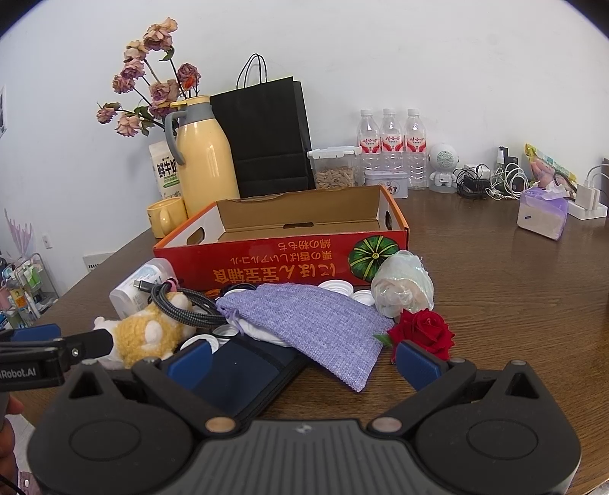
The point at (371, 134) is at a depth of 67.6 centimetres.
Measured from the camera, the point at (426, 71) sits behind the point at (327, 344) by 36.3 centimetres.
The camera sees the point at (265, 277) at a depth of 34.7 centimetres.
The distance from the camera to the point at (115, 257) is 57.5 centimetres.
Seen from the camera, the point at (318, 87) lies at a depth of 66.2 centimetres.
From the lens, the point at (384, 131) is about 67.2 centimetres away.
